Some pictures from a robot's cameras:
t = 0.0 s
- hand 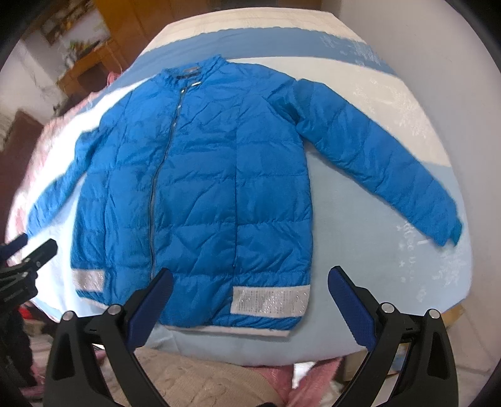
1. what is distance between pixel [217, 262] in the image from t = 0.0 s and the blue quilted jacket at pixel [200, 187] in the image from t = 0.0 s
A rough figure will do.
Straight line: 4in.
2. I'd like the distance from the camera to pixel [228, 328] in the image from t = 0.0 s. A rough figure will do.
Somewhere near 8in.
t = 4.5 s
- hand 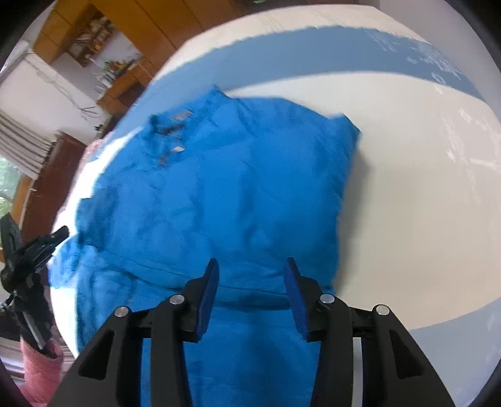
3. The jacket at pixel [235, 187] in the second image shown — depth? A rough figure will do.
Roughly 7in from the viewpoint.
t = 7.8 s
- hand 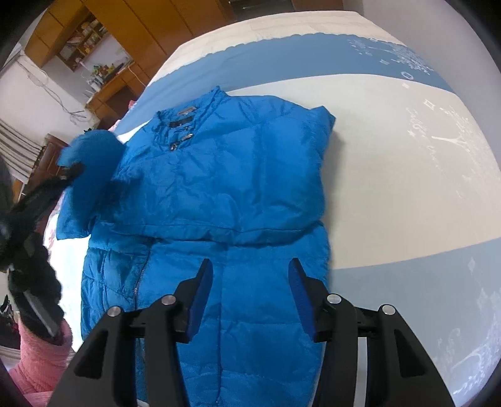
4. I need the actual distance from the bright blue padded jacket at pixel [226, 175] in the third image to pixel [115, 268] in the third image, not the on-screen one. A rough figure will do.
Around 9in, point to point.
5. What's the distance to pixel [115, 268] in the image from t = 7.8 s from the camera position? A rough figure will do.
I'd estimate 10in.
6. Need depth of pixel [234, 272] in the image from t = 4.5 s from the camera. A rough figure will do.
I'd say 6in.
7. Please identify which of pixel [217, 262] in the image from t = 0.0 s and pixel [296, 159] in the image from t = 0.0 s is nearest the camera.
Closer: pixel [217, 262] in the image from t = 0.0 s
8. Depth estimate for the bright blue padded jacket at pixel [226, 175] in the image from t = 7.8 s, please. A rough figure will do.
The camera is 9in from the bright blue padded jacket at pixel [226, 175] in the image from t = 7.8 s.
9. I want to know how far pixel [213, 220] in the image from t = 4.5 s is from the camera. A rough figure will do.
Close to 7in.
